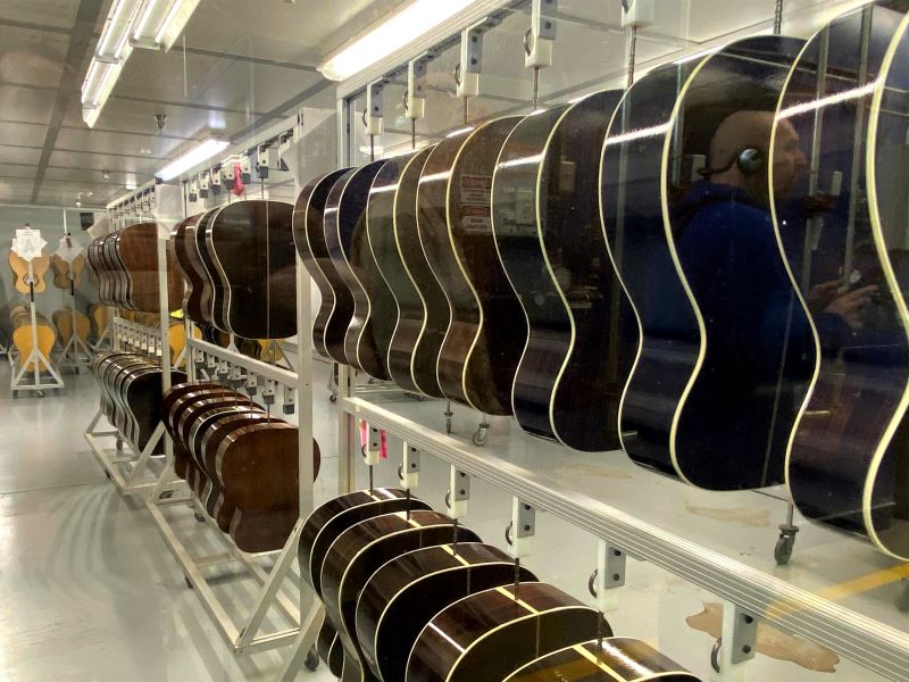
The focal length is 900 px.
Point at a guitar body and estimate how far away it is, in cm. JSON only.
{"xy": [734, 277], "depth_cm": 105.9}
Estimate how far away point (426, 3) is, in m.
1.728
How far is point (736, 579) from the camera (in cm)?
107.4
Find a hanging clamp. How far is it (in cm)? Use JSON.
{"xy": [417, 86], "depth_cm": 178.7}
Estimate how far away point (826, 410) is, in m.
0.965
